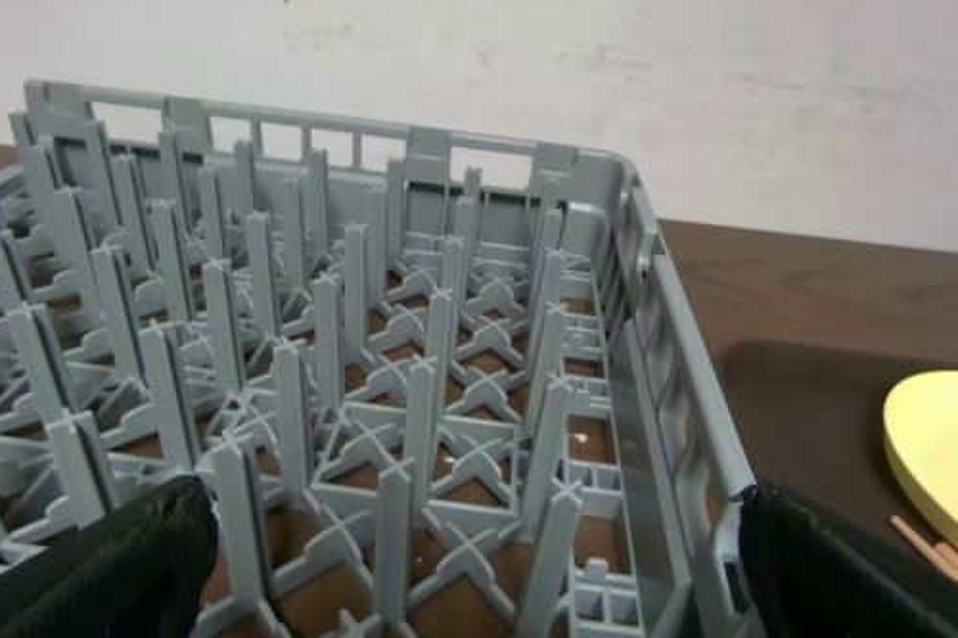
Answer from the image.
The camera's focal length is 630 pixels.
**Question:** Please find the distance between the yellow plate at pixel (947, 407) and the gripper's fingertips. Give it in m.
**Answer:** 0.405

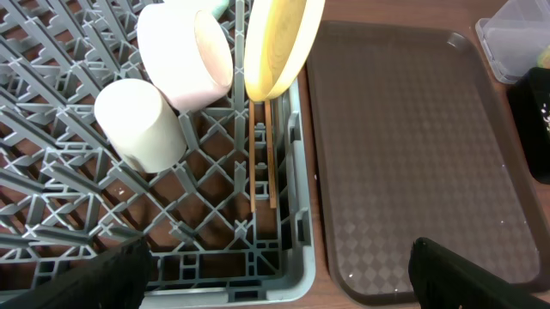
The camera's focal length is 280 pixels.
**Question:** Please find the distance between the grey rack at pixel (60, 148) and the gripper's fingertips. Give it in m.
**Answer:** 0.347

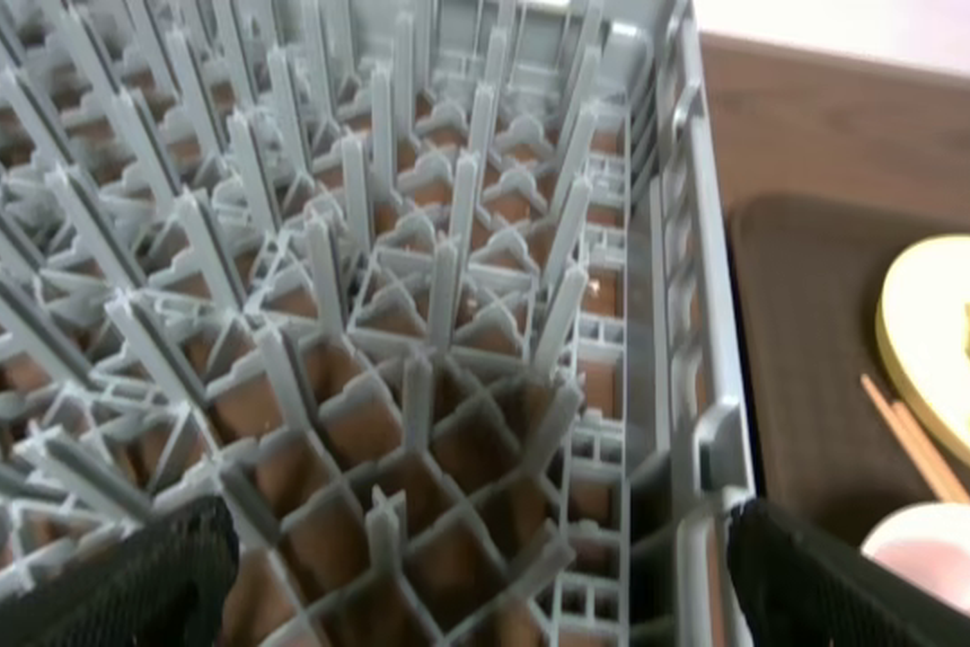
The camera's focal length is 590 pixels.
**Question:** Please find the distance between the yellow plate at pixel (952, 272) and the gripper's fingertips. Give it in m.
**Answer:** 0.404

